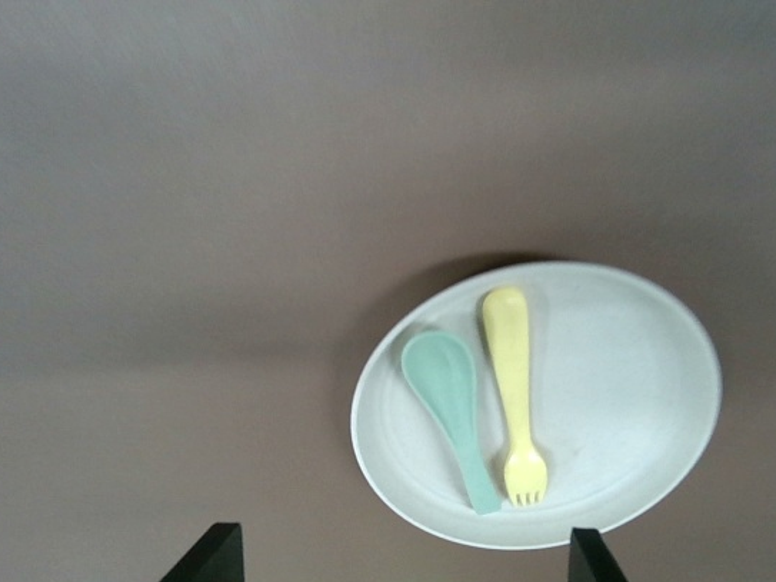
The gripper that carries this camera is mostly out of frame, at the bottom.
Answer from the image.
How far forward along the gripper's pointing direction does the plate at pixel column 623, row 388 sit relative to the gripper's fingertips? Answer in centimeters.
15.5

For the gripper to line up with the plate at pixel column 623, row 388, what vertical move in the gripper's frame is needed? Answer in centimeters.
up by 2.7

how far left-right is the plate at pixel column 623, row 388 relative to the hand
Answer in centimeters.
right by 11.4

